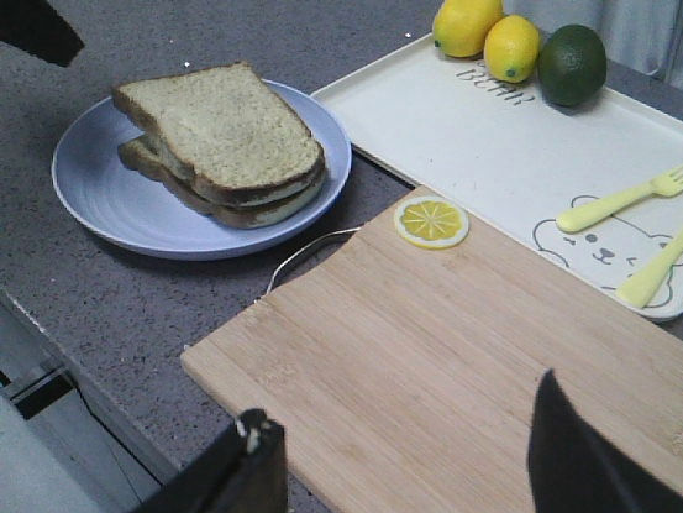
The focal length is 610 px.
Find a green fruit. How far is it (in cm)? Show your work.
Location: (572, 61)
Edges: (571, 25), (571, 105)
Size in pixels = 105 - 25 = 80 px
Actual size ≈ 7.7 cm
Distance from the camera = focal length × actual size / size in pixels = 610 × 7.7 / 80 = 58.7 cm
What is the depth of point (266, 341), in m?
0.384
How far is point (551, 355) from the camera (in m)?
0.397
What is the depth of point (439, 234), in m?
0.458
